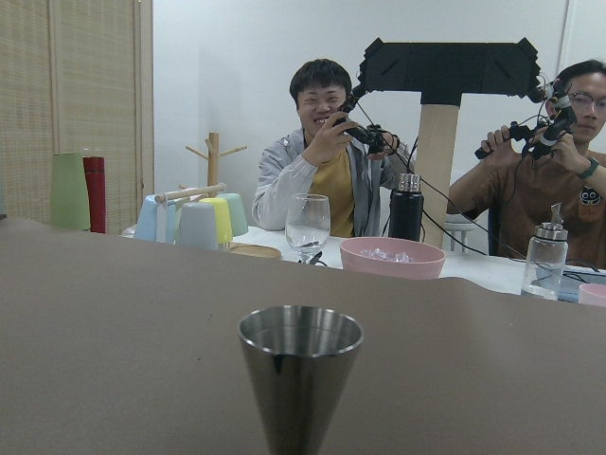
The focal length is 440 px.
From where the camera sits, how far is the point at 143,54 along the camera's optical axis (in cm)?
193.9

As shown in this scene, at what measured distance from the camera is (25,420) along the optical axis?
10.92 inches

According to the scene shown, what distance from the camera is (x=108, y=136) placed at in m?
1.811

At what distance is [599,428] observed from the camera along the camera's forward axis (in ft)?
1.002

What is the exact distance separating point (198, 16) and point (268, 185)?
166.5cm

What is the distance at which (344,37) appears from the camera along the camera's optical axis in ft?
7.993

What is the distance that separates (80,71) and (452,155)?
54.27 inches

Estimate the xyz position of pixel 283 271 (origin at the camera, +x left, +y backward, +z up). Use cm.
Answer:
(2.8, -62.2, -5.9)

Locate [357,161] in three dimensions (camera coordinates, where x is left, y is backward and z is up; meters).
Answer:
(-0.170, -1.390, 0.216)

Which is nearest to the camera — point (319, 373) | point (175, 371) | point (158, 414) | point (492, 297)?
point (319, 373)

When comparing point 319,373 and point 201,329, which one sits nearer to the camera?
point 319,373

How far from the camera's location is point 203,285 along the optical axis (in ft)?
1.786

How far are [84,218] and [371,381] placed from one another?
72.9cm

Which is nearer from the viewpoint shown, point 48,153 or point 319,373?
point 319,373

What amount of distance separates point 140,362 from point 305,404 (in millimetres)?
247

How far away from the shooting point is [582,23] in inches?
84.44

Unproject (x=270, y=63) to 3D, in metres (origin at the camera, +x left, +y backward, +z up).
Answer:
(0.193, -2.561, 0.970)

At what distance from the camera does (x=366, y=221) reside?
1417mm

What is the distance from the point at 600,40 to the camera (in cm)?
213.7

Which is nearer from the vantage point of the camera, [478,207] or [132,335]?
[132,335]

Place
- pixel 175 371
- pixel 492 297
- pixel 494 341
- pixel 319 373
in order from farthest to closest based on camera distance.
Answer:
pixel 492 297
pixel 494 341
pixel 175 371
pixel 319 373

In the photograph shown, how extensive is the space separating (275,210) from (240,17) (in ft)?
5.554

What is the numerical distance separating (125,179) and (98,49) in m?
0.528
